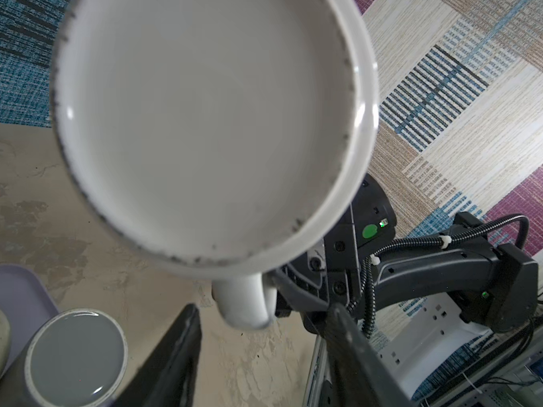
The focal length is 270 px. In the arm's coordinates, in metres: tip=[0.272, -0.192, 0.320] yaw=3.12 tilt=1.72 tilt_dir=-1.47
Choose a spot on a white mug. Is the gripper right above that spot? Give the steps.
White mug: at (168, 105)
Spot straight below the gripper: below the image
Gap right in the image ≈ -0.062 m
Gap up in the image ≈ -0.012 m (measured parallel to the ground, though from here the point appears above the landing spot)
Image right, in the arm's axes = (cos(yaw), sin(yaw)) = (cos(3.12), sin(3.12)) = (-1.000, 0.022)
Image up, in the arm's axes = (-sin(yaw), cos(yaw)) = (-0.022, -1.000)
Move = gap right × image right + gap up × image up = -0.062 × (-1.000, 0.022) + (-0.012) × (-0.022, -1.000) = (0.062, 0.011) m
New position = tip + move = (0.272, -0.192) + (0.062, 0.011) = (0.334, -0.181) m
Distance to move = √(0.062² + 0.011²) = 0.063 m
Lined up (within 0.02 m)? 0.063 ≥ 0.02, so no
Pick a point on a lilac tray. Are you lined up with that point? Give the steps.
Lilac tray: at (6, 284)
Spot straight below the gripper: below the image
Gap right in the image ≈ -0.149 m
Gap up in the image ≈ 0.191 m
Image right, in the arm's axes = (cos(yaw), sin(yaw)) = (cos(3.12), sin(3.12)) = (-1.000, 0.022)
Image up, in the arm's axes = (-sin(yaw), cos(yaw)) = (-0.022, -1.000)
Move = gap right × image right + gap up × image up = -0.149 × (-1.000, 0.022) + 0.191 × (-0.022, -1.000) = (0.145, -0.194) m
New position = tip + move = (0.272, -0.192) + (0.145, -0.194) = (0.417, -0.386) m
Distance to move = √(0.145² + (-0.194)²) = 0.242 m
Lined up (within 0.02 m)? 0.242 ≥ 0.02, so no
